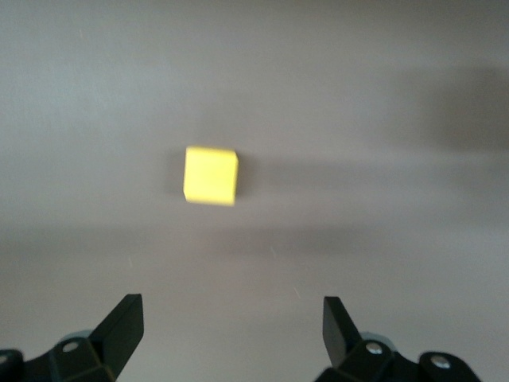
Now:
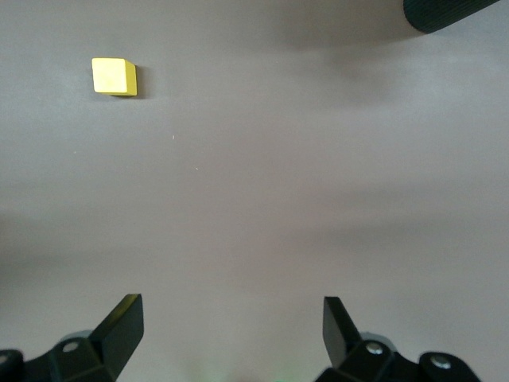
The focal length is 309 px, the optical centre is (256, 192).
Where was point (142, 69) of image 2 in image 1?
[245, 158]
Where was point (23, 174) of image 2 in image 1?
[46, 288]
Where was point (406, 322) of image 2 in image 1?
out of view
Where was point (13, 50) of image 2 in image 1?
[55, 115]
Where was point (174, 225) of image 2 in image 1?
[254, 362]
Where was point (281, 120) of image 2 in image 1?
[417, 238]
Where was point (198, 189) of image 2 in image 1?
[294, 319]
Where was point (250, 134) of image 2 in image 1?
[375, 252]
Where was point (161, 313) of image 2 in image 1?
out of view
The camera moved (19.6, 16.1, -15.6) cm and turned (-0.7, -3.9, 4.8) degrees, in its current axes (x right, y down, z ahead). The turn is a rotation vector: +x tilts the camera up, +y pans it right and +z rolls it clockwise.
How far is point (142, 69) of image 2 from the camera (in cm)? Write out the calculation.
Same point in image 1: (245, 158)
Lens distortion: small
Without the rotation = (245, 158) rotated by (0.7, 3.9, -4.8) degrees = (263, 154)
Parallax in x = 263 - 142 = 121 px
Pixels from centre = 263 - 256 = 7 px
Depth = (focal length * move right - pixels from centre * move ahead) / parallax = (309 * 19.6 - 7 * (-15.6)) / 121 = (6056.4 - (-109.2)) / 121 = 6165.6 / 121 = 51.0 cm
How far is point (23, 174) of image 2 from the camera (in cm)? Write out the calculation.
Same point in image 1: (46, 288)
Lens distortion: small
Without the rotation = (46, 288) rotated by (0.7, 3.9, -4.8) degrees = (84, 296)
Parallax in y = 296 - 174 = 122 px
Pixels from centre = 296 - 192 = 104 px
Depth = (focal length * move down - pixels from centre * move ahead) / parallax = (309 * 16.1 - 104 * (-15.6)) / 122 = (4974.9 - (-1622.4)) / 122 = 6597.3 / 122 = 54.1 cm
